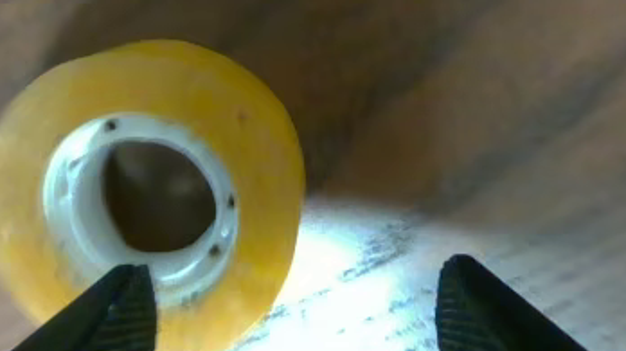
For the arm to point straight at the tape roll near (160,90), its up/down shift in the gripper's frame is 33 millimeters up.
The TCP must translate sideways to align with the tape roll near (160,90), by 21 millimeters to the left.
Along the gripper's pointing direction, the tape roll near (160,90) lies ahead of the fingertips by 13 millimeters.
